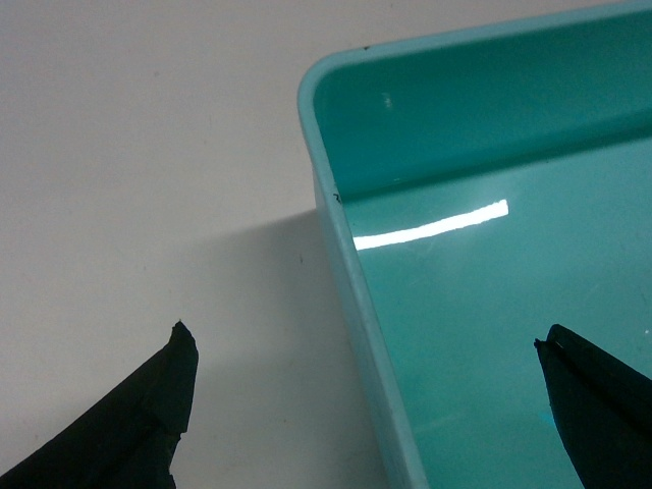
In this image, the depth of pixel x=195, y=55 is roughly 22.4 cm.
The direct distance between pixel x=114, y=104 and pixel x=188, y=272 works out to 9.9 cm.
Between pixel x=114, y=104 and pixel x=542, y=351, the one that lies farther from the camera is pixel x=114, y=104.
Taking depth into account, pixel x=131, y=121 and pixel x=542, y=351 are 21.1 cm apart.
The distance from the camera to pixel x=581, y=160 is 22.6 cm.
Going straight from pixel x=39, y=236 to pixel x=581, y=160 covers 27.8 cm.
